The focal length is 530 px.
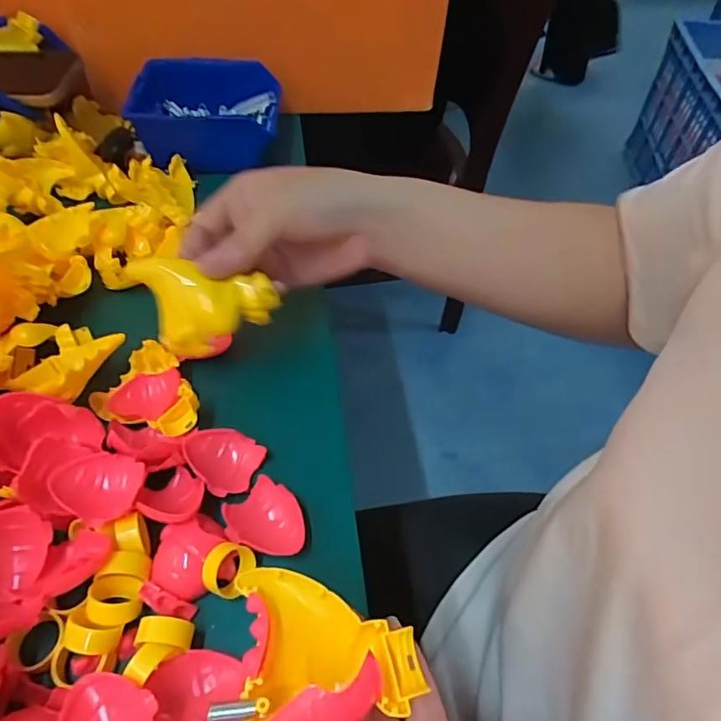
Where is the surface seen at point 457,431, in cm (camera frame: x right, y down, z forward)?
(21.4, 15.6, 116.7)

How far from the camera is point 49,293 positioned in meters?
0.359

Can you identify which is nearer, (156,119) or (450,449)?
(156,119)

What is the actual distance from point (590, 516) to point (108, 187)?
0.462 metres

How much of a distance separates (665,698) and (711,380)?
114 mm

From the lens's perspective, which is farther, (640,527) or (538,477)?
(538,477)

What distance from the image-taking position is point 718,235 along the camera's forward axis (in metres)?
0.245

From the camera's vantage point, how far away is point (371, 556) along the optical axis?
0.476 metres

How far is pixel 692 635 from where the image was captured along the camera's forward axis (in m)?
0.171

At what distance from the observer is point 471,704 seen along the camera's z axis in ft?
1.183

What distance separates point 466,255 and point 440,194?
42 millimetres

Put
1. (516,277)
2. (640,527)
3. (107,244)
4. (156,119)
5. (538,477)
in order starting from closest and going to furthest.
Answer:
(640,527), (516,277), (107,244), (156,119), (538,477)

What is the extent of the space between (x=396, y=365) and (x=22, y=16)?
0.836 metres

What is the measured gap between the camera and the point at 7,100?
461 millimetres

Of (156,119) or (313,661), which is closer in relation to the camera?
(313,661)

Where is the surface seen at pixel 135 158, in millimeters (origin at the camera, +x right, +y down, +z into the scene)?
(-211, -189, 494)

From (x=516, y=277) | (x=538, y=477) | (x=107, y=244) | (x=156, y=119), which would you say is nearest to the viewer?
(x=516, y=277)

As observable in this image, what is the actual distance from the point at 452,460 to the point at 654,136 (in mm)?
1425

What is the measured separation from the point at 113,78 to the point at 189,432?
47.6cm

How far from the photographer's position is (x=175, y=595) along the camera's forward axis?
25.9cm

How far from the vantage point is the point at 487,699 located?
1.149 feet

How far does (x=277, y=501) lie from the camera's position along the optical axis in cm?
29.2

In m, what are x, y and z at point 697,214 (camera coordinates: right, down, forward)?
(0.166, -0.072, 0.260)
